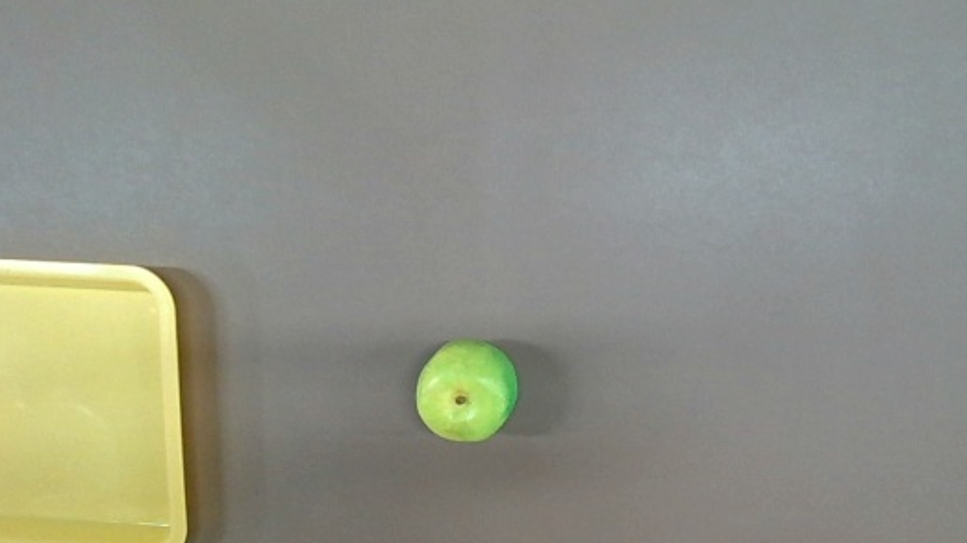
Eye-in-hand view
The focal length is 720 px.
### A person stands in front of the camera, facing it. Which of their hands, left or right, is farther from the tray at x=169, y=419?
left

### If something struck the tray at x=169, y=419 on its right as seen in the photo, would the tray at x=169, y=419 move toward the middle or the edge of the frame?
the edge

